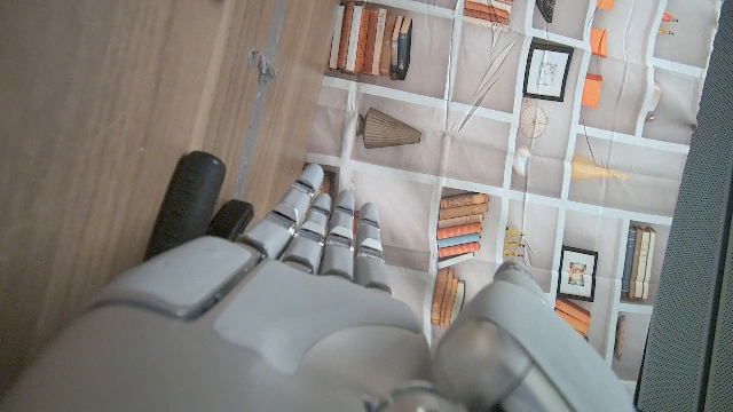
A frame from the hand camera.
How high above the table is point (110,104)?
0.000 m.
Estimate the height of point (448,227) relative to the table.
0.314 m.
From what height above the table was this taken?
0.102 m.
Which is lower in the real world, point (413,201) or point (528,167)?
Point (413,201).
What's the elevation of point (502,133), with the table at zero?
0.385 m.
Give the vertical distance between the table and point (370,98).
0.099 m.
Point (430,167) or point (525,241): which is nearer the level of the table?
Point (430,167).
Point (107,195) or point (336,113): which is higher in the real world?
Point (336,113).
